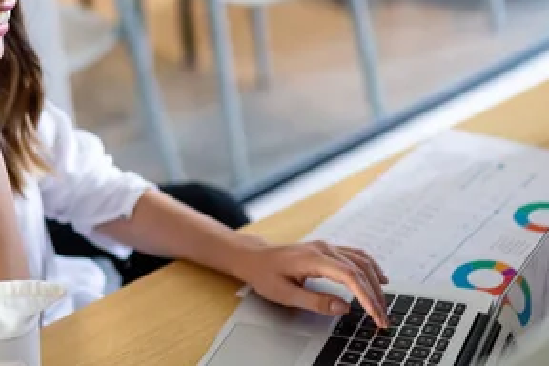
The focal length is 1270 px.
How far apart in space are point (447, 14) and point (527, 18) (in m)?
0.23

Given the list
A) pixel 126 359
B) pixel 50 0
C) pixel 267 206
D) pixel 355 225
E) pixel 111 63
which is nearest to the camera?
pixel 126 359

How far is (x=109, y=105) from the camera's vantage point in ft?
11.1

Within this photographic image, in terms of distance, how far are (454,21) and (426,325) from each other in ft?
8.73

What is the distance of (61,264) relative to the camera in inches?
59.0

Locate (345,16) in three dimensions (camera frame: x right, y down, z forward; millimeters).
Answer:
(214, -501, 3834)

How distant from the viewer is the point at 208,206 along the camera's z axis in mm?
1597

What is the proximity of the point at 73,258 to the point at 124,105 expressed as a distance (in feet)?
6.11

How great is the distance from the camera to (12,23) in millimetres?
1353

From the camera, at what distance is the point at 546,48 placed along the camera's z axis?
3493 mm

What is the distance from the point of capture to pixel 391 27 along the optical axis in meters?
3.71

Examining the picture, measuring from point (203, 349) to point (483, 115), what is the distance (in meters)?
0.58

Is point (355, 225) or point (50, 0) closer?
point (355, 225)

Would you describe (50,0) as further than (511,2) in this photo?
No

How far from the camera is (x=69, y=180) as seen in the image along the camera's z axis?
1.47 m

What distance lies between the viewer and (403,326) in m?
1.17

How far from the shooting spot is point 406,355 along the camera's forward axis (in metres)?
1.12

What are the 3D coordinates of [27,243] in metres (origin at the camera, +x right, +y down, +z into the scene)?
(-0.27, 0.07, 1.38)

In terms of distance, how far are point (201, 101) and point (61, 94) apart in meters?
1.02

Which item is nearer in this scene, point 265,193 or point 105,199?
point 105,199

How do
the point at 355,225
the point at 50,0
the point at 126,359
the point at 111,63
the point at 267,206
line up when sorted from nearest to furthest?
the point at 126,359 < the point at 355,225 < the point at 50,0 < the point at 267,206 < the point at 111,63

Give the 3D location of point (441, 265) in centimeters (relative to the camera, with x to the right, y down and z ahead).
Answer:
(16, 8, 128)

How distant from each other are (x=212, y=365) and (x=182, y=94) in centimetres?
234
